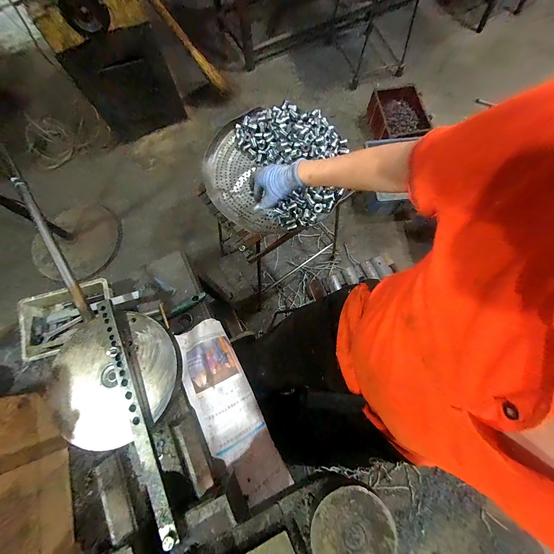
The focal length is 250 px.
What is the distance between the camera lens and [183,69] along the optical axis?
1.397 meters

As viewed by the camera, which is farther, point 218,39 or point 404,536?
point 218,39

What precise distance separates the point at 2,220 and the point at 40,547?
1942 mm

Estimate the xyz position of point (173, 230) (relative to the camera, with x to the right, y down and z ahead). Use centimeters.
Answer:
(-56.3, -25.4, 137.6)

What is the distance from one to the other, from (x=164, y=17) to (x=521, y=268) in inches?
68.61

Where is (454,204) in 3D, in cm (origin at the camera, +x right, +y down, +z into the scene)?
(16.7, -6.9, 23.7)

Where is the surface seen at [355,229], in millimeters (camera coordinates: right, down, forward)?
(410, -249, 1317)

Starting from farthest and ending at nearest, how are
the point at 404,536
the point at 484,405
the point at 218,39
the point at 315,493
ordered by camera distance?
the point at 218,39
the point at 404,536
the point at 315,493
the point at 484,405

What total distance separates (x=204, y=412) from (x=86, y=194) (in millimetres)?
1626

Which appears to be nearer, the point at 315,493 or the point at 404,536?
the point at 315,493

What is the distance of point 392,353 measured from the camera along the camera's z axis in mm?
313

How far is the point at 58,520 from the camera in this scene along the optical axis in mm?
420

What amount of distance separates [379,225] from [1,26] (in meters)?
2.595

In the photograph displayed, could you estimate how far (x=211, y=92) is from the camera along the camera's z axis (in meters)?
1.520

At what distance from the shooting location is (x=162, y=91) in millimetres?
1464

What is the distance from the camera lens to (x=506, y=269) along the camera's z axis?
180mm

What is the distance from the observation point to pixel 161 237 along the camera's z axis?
1.360m

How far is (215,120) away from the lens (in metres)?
1.644

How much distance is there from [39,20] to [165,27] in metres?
0.497

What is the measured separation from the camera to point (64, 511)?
0.434 meters

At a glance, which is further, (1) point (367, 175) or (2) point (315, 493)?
(1) point (367, 175)

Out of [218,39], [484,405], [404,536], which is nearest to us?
[484,405]

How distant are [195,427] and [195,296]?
0.821ft
